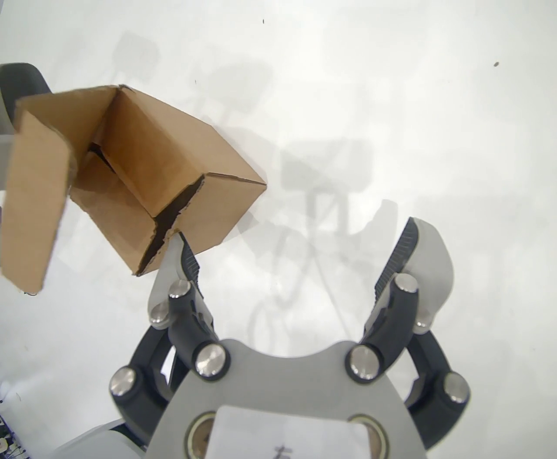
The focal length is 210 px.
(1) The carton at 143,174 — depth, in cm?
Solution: 11.1 cm
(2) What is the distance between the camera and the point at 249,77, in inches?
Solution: 6.8 in
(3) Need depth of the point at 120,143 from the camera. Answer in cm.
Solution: 11.3 cm
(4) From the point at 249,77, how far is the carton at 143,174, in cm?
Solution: 12.4 cm
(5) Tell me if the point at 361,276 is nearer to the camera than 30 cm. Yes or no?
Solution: yes
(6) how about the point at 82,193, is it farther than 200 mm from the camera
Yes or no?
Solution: no
